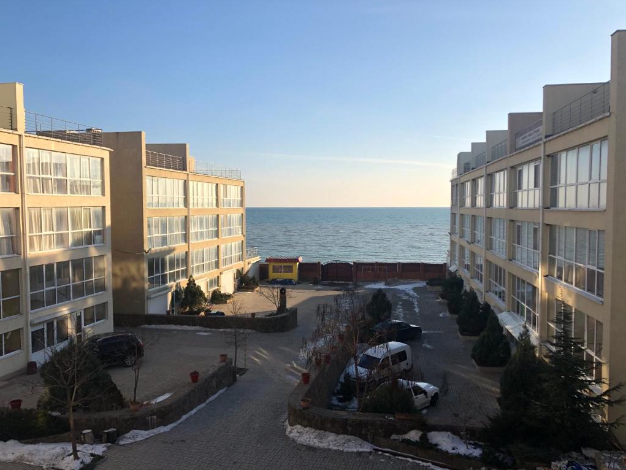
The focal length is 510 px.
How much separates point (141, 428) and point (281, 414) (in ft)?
13.8

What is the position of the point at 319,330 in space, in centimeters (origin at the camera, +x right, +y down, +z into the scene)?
(32, 448, 2395)

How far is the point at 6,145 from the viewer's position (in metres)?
20.3

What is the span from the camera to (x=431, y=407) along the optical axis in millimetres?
17747

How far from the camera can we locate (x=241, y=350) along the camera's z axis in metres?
25.7

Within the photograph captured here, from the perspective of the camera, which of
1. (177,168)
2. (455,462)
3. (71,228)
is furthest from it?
(177,168)

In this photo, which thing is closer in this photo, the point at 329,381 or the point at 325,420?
the point at 325,420

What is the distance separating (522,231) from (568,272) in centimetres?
644

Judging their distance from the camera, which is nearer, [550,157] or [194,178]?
[550,157]

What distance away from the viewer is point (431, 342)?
27527 millimetres

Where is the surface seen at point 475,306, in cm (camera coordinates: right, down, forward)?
(894, 393, 2804)

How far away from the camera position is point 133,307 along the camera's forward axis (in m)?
30.9

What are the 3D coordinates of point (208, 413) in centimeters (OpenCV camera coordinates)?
(-332, 568, 1622)

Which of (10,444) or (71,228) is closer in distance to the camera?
(10,444)

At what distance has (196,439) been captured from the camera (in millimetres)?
13845

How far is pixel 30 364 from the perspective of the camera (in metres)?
20.8

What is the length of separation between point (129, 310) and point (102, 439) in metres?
18.3

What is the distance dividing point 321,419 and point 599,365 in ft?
24.5

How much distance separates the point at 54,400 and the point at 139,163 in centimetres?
1854

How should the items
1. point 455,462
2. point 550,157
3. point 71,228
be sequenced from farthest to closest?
1. point 71,228
2. point 550,157
3. point 455,462

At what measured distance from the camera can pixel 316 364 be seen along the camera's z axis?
61.8 feet

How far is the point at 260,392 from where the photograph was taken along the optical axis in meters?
18.8

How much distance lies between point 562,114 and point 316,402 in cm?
1330
